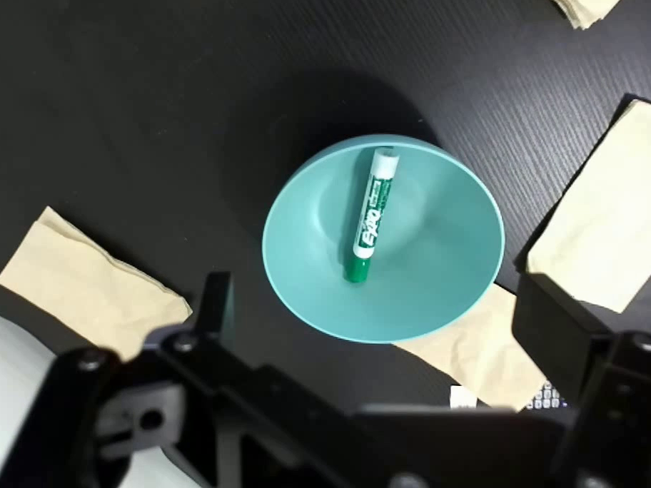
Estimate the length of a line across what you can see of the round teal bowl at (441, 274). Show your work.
Actual size ~ 17.3 cm
Edges: (291, 176), (472, 307)
Apparent size = sqrt((472 - 291)**2 + (307 - 176)**2) = 223 px
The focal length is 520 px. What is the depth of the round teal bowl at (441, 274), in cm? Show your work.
Depth = focal length * actual size / apparent size = 520 * 17.3 / 223 = 40.3 cm
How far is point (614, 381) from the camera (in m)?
0.094
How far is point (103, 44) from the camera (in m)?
0.384
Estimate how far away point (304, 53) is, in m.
0.377
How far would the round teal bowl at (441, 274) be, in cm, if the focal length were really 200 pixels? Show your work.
Depth = focal length * actual size / apparent size = 200 * 17.3 / 223 = 15.5 cm
